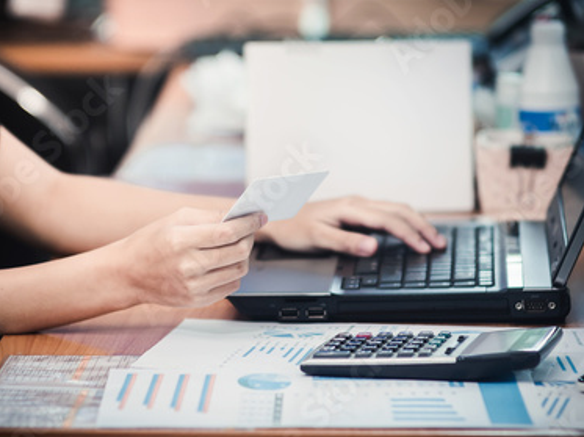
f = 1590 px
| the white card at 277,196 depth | 1.15 meters |
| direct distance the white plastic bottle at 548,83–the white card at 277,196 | 0.46 meters |
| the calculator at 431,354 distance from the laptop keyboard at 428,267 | 0.18 meters |
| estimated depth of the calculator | 1.10 meters |
